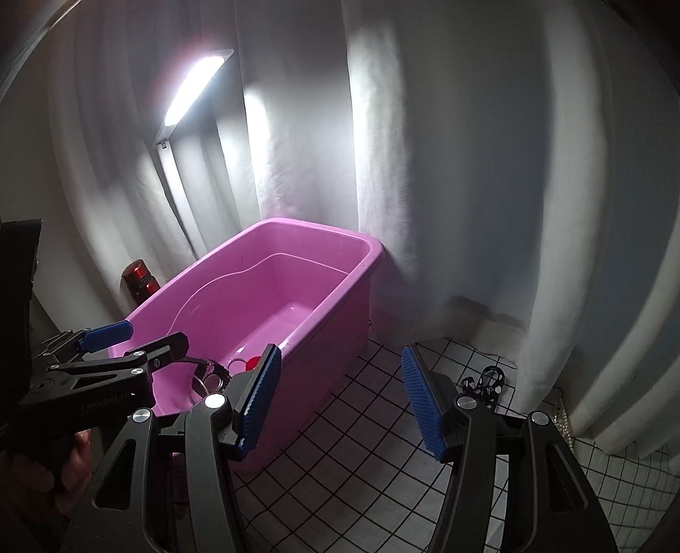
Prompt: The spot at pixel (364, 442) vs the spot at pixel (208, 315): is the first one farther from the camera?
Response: No

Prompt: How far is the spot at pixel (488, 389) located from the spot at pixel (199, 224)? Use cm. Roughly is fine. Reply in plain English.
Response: Somewhere around 65 cm.

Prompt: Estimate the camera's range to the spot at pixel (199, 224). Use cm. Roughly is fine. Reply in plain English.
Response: The depth is 52 cm.

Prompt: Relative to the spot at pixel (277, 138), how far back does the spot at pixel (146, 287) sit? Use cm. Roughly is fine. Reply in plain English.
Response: I'd say 10 cm.

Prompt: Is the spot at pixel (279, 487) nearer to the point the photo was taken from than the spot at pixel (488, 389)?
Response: Yes

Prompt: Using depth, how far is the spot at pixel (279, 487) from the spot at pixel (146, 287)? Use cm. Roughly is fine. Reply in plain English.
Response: I'd say 45 cm.

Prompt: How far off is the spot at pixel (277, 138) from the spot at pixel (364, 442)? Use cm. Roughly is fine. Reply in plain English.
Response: About 45 cm.

